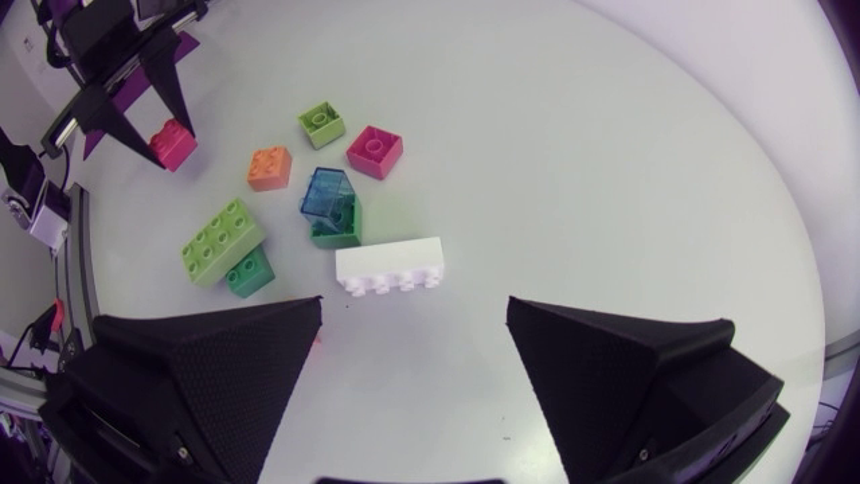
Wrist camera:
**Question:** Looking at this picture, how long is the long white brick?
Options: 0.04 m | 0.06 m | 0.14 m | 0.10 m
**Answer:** 0.06 m

